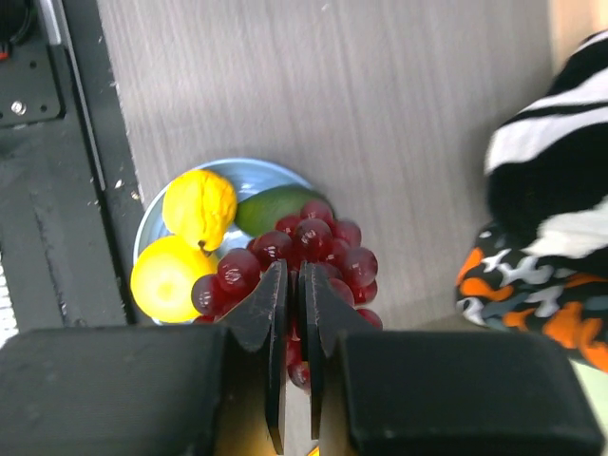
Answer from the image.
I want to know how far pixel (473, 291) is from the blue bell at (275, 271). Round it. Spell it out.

No blue bell in view

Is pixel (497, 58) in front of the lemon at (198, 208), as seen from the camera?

No

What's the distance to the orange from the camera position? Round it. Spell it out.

Thirty centimetres

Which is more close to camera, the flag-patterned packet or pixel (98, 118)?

Flag-patterned packet not found

